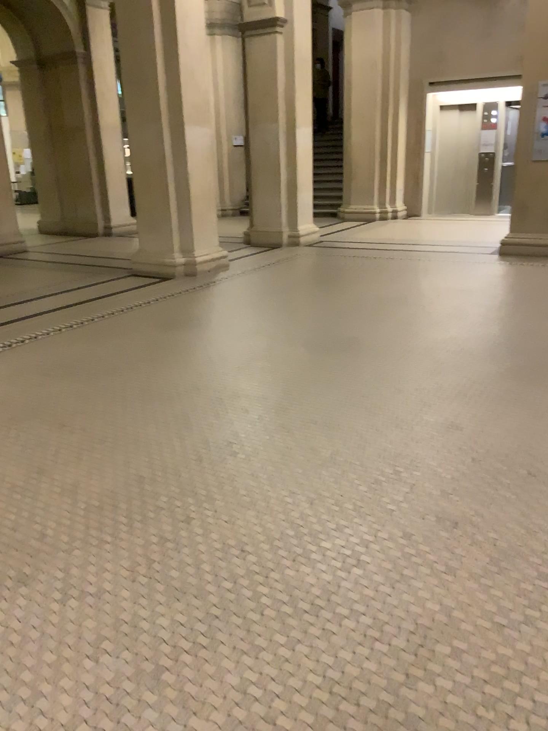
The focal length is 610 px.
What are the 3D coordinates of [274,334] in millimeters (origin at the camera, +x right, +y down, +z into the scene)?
(9, -186, 4848)

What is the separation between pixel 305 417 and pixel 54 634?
70.0 inches

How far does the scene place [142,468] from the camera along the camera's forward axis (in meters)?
2.84

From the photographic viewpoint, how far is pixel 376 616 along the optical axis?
6.20ft

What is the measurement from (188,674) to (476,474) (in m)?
1.55

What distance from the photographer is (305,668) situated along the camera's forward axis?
171 centimetres

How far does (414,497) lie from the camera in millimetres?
2527

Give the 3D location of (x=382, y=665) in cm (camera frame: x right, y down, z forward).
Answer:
(31, 87, 171)

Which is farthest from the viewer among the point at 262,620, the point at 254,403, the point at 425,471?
the point at 254,403

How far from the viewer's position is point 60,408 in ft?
11.7

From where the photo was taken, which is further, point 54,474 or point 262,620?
point 54,474

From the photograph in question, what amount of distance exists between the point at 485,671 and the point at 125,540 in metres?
1.32

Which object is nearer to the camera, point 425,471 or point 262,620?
point 262,620

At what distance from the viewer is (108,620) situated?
192cm

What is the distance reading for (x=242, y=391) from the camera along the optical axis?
3729 mm

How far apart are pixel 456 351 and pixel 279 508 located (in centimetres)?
229

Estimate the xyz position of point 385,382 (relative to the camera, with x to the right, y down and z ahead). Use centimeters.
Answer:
(70, 16, 377)

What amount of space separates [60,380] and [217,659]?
106 inches

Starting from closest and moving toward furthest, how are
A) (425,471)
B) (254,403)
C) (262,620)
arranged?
(262,620)
(425,471)
(254,403)

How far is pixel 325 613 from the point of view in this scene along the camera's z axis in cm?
191

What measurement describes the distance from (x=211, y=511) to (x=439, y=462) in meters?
1.08

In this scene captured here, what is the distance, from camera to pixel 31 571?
7.06ft
